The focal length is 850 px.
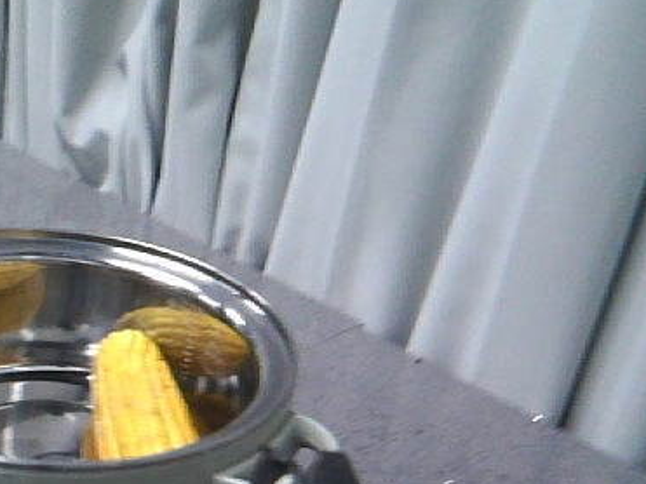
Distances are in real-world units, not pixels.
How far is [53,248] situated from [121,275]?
4.3cm

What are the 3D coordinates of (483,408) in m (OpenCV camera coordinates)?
(0.135, 0.140, 0.715)

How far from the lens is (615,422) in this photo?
0.690m

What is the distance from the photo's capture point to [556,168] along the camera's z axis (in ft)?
2.164

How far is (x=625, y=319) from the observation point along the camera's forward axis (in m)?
0.680

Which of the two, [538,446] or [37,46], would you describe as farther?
[37,46]

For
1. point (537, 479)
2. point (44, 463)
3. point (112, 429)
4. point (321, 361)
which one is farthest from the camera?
point (321, 361)

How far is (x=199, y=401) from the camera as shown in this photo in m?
0.504

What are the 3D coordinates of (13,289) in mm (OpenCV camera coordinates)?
(-182, 28, 496)

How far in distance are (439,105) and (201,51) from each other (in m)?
0.264

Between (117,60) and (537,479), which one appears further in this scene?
(117,60)

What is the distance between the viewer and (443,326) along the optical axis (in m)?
0.763

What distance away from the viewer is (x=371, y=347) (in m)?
0.772

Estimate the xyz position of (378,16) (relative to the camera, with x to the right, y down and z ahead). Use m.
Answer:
(0.047, -0.189, 0.727)

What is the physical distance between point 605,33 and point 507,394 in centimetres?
30.4

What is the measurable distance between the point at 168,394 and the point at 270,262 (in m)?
0.424

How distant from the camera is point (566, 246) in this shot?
0.673m

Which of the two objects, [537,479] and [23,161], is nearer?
[537,479]

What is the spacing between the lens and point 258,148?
0.862 metres

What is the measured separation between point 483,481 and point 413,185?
267 millimetres

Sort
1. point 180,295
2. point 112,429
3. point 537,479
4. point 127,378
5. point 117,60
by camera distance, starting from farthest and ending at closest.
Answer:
point 117,60 → point 537,479 → point 180,295 → point 127,378 → point 112,429

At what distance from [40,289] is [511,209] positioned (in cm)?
37.6

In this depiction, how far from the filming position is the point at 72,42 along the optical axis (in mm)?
957
